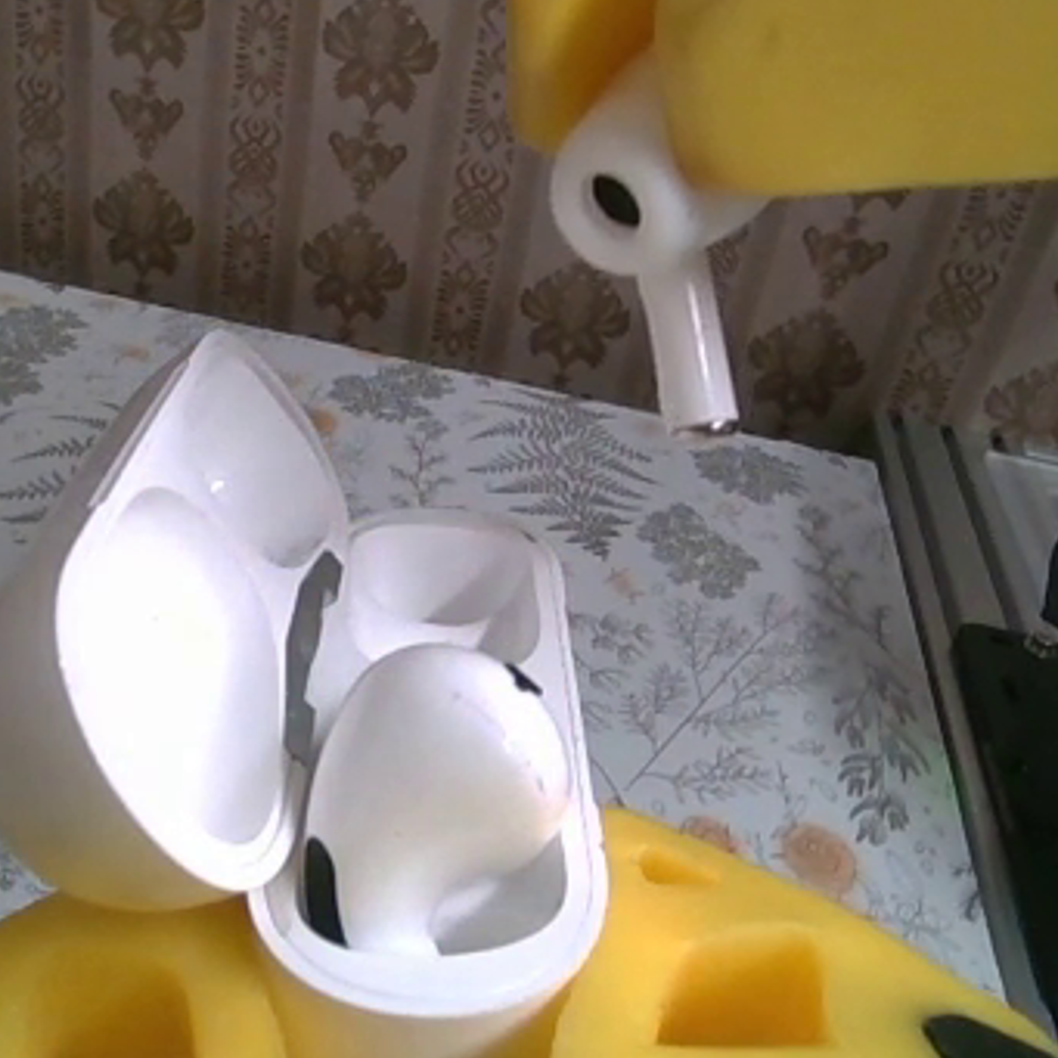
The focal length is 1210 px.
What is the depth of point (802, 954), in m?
0.069
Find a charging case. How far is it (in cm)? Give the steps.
Position in the image: (122, 693)
Endpoints: (11, 578), (582, 963)
Apparent size = sqrt((582 - 11)^2 + (963 - 578)^2) = 689 px
Real size ≈ 3.7 cm
Distance from the camera = focal length * real size / apparent size = 1210 * 3.7 / 689 = 6.5 cm
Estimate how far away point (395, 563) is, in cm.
10.7
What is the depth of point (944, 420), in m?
0.722
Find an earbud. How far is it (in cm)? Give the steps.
Position in the image: (439, 783)
Endpoints: (319, 751), (533, 858)
Apparent size = sqrt((533 - 319)^2 + (858 - 751)^2) = 239 px
Real size ≈ 1.4 cm
Distance from the camera = focal length * real size / apparent size = 1210 * 1.4 / 239 = 7.1 cm
